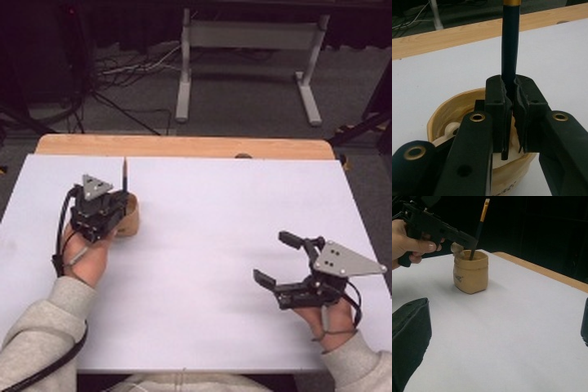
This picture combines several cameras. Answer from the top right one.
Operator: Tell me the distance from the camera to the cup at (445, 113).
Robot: 13.3 cm
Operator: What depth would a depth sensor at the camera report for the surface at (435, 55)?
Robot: 29.4 cm
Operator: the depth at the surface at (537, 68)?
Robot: 27.5 cm
